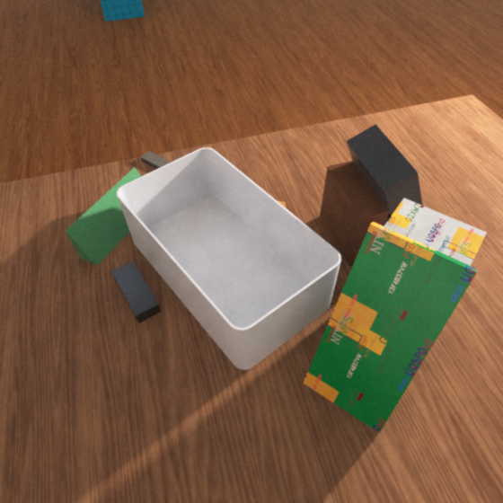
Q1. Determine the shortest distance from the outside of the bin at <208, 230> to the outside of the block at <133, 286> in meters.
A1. 0.022 m

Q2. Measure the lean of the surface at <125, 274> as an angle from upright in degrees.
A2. 90 degrees

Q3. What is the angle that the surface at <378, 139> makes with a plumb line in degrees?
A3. 66 degrees

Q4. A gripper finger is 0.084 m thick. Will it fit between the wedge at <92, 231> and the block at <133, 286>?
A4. no

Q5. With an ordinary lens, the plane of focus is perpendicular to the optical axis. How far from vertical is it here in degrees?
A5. 51 degrees

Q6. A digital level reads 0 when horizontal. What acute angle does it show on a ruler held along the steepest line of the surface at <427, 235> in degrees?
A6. 0 degrees

